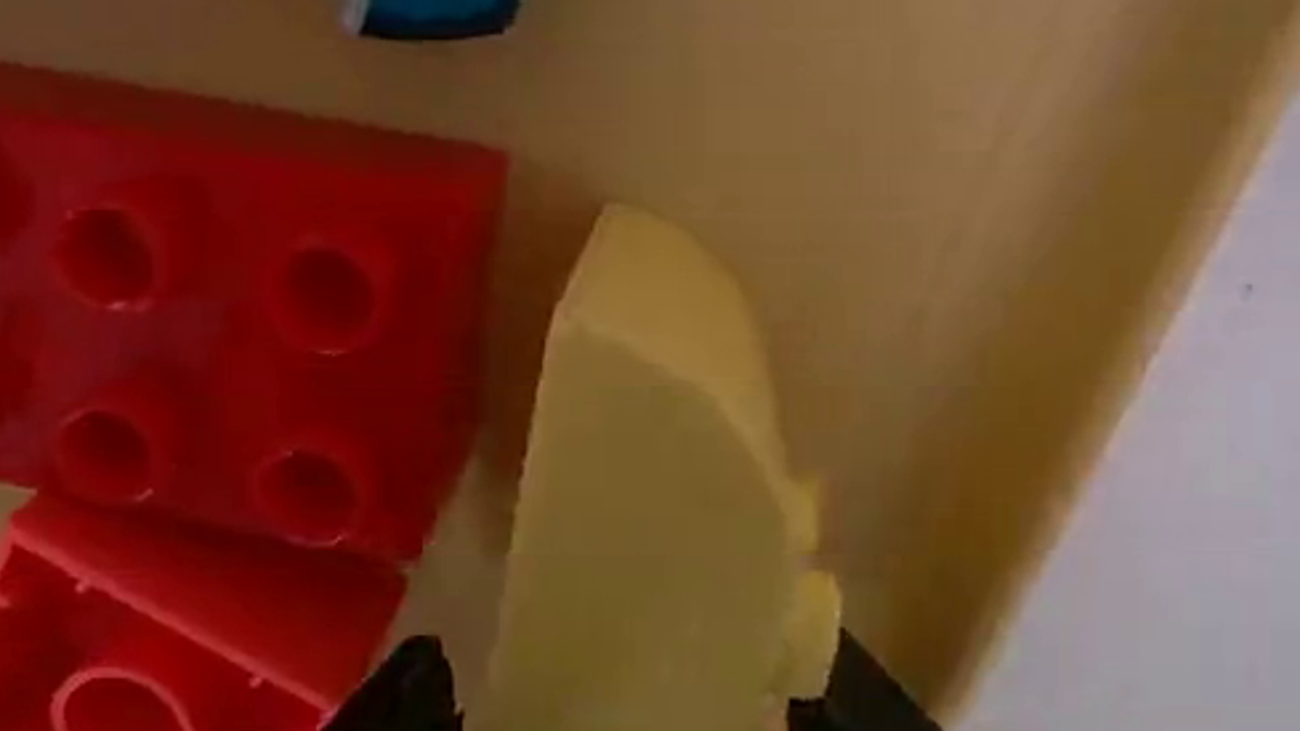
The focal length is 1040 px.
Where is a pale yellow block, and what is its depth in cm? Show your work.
Pixel: (647, 562)
Endpoints: (512, 547), (813, 614)
Size in pixels = √((813 - 512)² + (614 - 547)²) = 308 px
Physical size ≈ 2.3 cm
Depth = focal length × physical size / size in pixels = 1040 × 2.3 / 308 = 7.8 cm
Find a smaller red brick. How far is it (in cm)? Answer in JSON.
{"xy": [144, 705], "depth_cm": 9.2}
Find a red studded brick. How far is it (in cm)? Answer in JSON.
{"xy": [118, 296], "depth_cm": 7.8}
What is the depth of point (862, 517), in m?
0.101
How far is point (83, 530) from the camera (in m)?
0.087
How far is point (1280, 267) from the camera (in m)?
0.091
